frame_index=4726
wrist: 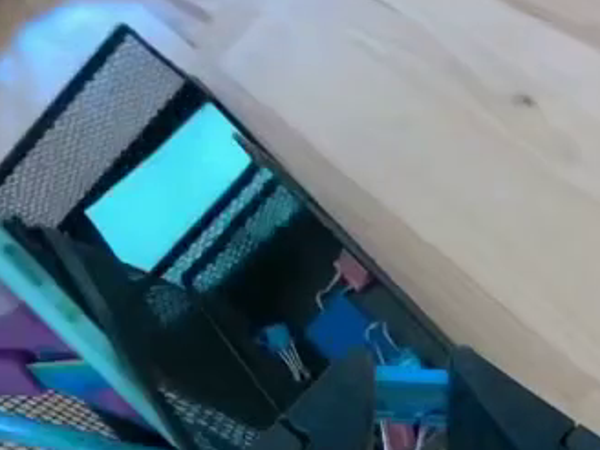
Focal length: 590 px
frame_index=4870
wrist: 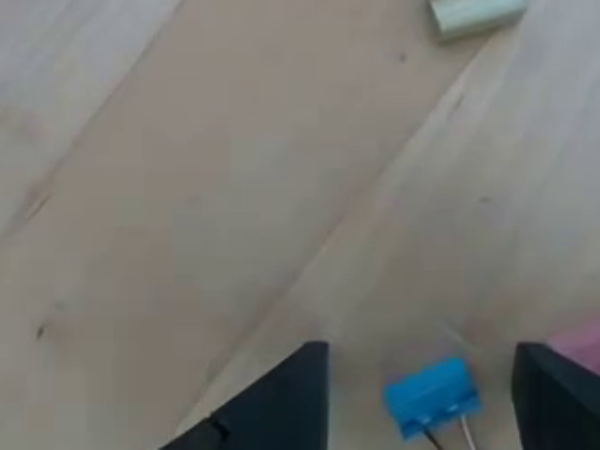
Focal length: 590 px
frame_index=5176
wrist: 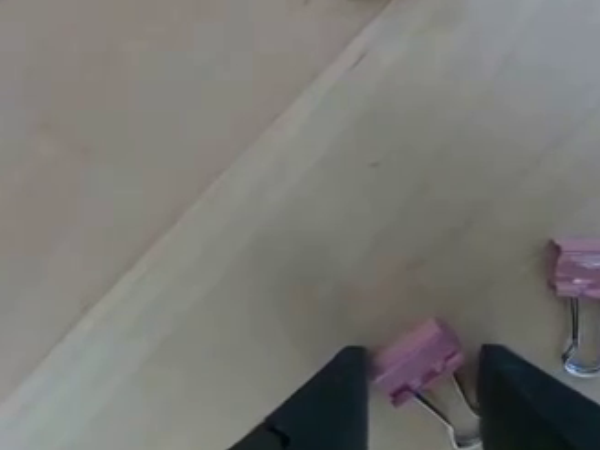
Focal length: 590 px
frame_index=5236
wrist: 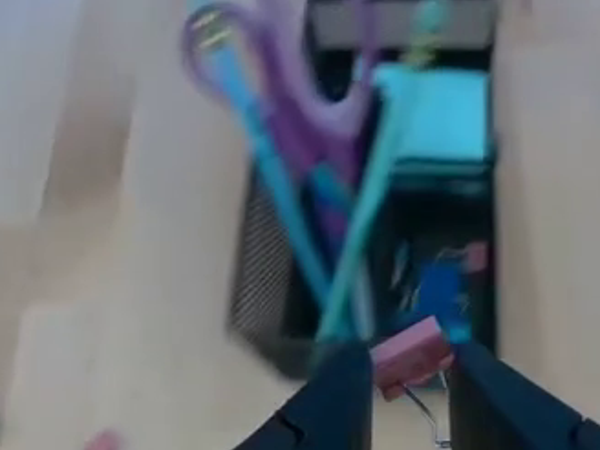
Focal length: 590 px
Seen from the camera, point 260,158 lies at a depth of 233 millimetres.
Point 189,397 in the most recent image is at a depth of 304 millimetres.
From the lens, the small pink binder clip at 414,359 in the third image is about 94 millimetres away.
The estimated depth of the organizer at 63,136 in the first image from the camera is 271 millimetres.
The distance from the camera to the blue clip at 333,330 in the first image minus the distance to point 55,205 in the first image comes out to -72 millimetres.
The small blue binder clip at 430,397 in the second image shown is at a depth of 94 millimetres.
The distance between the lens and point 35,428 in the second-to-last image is 106 millimetres.
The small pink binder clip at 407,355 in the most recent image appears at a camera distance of 95 millimetres.
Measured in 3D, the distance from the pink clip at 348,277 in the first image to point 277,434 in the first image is 156 millimetres.
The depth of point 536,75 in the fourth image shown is 347 millimetres.
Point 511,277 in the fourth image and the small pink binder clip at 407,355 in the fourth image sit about 222 millimetres from each other.
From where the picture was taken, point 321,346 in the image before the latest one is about 97 millimetres away.
